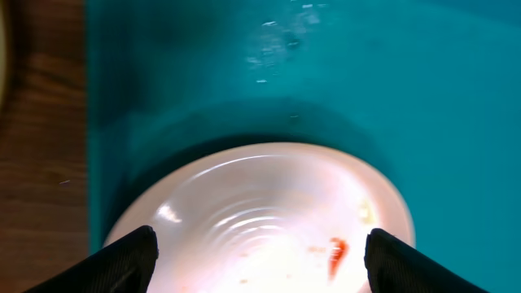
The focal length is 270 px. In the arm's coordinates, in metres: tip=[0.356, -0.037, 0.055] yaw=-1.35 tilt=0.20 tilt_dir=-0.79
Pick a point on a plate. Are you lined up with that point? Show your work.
Plate: at (248, 212)
Going straight down, the gripper lands at: (243, 175)
Offset right in the image ≈ 0.002 m
Offset up in the image ≈ -0.026 m
Image right, in the arm's axes = (cos(yaw), sin(yaw)) = (cos(-1.35), sin(-1.35)) = (0.219, -0.976)
Image up, in the arm's axes = (-sin(yaw), cos(yaw)) = (0.976, 0.219)
Move = offset right · image right + offset up · image up = 0.002 · (0.219, -0.976) + (-0.026) · (0.976, 0.219) = (-0.025, -0.008) m
Goal = tip + move = (0.356, -0.037) + (-0.025, -0.008) = (0.331, -0.045) m
Distance to move = √((-0.025)² + (-0.008)²) = 0.026 m
Lined up (within 0.02 m)? 0.026 ≥ 0.02, so no
